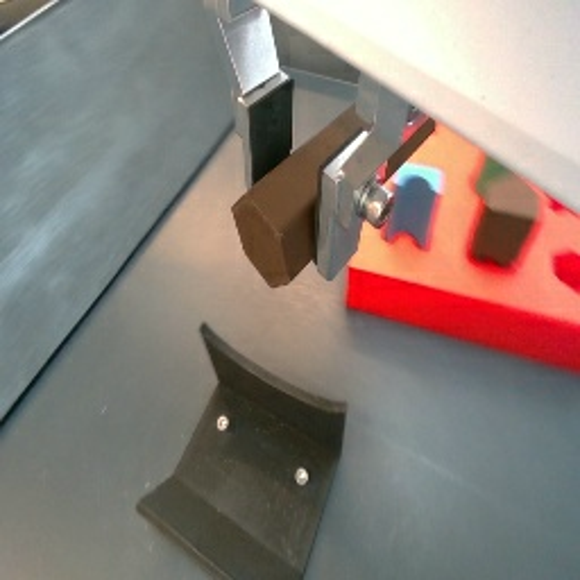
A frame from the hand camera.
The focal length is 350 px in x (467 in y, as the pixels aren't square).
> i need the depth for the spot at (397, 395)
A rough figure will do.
0.31 m
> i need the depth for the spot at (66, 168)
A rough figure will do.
0.39 m
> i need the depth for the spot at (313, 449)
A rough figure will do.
0.29 m
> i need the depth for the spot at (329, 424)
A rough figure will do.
0.26 m
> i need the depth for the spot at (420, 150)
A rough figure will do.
0.39 m
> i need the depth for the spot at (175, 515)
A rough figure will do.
0.25 m
